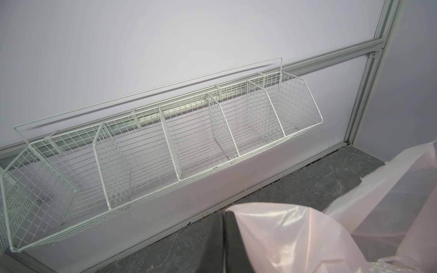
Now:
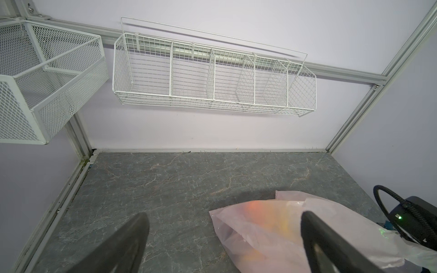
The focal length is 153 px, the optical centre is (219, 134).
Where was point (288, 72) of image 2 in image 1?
[267, 86]
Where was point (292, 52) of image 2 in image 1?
[262, 63]
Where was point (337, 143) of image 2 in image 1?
[355, 130]
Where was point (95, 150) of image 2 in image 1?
out of view
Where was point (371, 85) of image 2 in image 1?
[368, 54]
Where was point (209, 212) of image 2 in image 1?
out of view
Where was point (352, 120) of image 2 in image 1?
[362, 100]
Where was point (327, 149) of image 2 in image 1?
[346, 141]
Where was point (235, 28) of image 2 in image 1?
[180, 68]
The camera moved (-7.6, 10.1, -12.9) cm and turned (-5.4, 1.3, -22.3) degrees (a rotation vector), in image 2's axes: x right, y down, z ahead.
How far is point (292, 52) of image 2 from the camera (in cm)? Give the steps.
Same point in image 1: (262, 63)
Lens distortion: small, but non-square pixels can throw off triangulation
Estimated depth ≈ 51.6 cm
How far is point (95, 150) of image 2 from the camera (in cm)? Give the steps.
Same point in image 1: out of view, so can't triangulate
Estimated depth ≈ 58.3 cm
